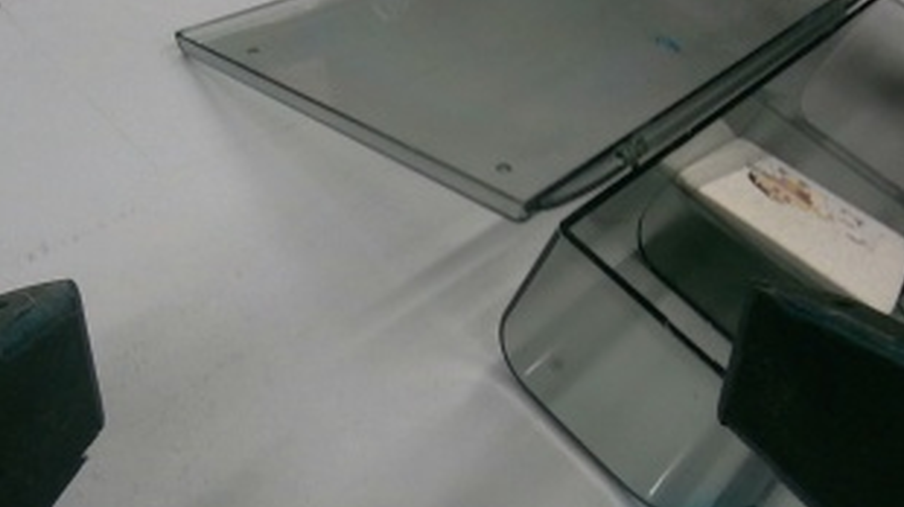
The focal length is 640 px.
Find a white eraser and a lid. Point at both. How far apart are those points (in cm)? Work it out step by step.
White eraser: pixel (809, 231), depth: about 16.0 cm
Lid: pixel (517, 91), depth: about 20.9 cm
Difference in the image plane: about 8.4 cm
Depth difference = 20.9 - 16.0 = 4.9 cm
Total distance = sqrt(difference in the image plane^2 + depth difference^2) = sqrt(8.4^2 + 4.9^2) = 9.7 cm
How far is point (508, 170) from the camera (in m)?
0.188
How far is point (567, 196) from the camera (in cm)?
12.1
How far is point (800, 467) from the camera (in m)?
0.073
